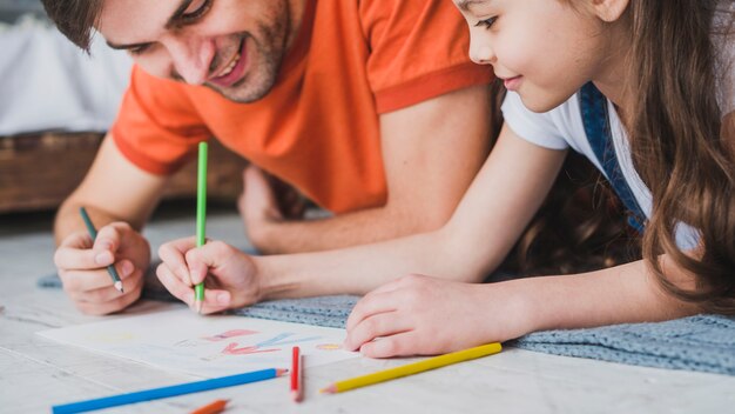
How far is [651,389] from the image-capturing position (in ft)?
2.85

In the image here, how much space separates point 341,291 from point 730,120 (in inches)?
23.2

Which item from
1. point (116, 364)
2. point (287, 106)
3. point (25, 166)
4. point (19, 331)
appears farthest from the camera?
point (25, 166)

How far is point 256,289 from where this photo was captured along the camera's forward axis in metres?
1.29

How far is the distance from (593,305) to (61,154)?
2.05 metres

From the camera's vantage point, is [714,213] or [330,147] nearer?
[714,213]

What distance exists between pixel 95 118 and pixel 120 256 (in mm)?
1538

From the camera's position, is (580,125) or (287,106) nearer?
(580,125)

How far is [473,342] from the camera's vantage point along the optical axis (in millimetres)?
1008

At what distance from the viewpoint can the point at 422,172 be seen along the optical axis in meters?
1.41

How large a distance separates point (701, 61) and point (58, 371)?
79cm

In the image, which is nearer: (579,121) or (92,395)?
(92,395)

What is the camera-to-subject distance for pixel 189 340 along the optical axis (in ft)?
3.75

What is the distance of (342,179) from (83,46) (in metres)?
0.53

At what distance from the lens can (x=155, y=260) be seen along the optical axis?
170 cm

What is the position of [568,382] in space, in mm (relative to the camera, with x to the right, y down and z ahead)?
(196, 171, 904)

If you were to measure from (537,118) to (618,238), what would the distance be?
349mm

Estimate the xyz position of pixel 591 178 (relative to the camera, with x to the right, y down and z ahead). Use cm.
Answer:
(33, -4, 138)

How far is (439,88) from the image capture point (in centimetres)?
136

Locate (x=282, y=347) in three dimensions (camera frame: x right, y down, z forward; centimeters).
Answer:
(-10, 16, 108)

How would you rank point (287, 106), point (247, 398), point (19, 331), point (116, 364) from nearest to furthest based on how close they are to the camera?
point (247, 398)
point (116, 364)
point (19, 331)
point (287, 106)

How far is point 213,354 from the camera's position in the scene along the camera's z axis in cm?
106

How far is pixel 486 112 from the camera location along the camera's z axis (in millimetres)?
1397
